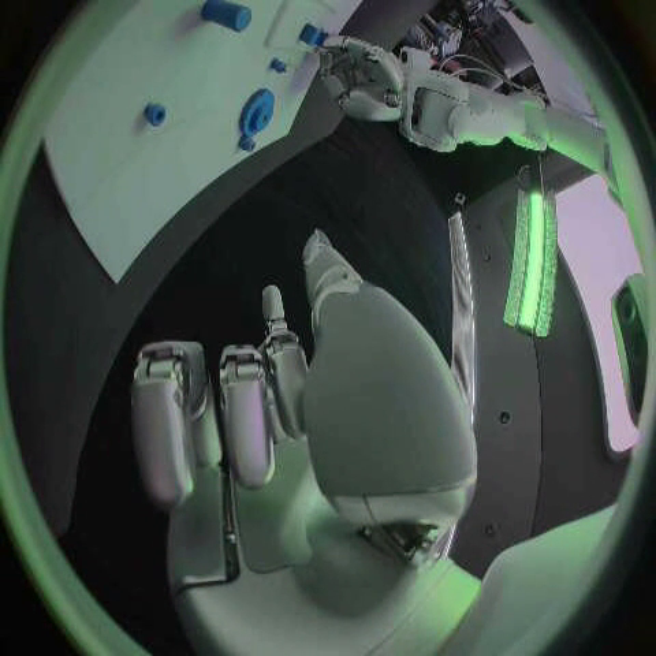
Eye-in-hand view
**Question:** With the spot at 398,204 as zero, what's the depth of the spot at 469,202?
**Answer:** 1.9 ft

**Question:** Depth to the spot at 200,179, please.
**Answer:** 0.6 ft

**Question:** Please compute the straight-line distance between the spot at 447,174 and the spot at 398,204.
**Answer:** 5.0 ft

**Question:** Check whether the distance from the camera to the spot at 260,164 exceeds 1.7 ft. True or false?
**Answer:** false

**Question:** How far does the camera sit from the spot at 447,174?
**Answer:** 6.5 ft

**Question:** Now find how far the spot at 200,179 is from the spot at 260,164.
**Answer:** 0.7 ft

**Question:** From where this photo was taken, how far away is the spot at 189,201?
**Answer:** 0.7 ft

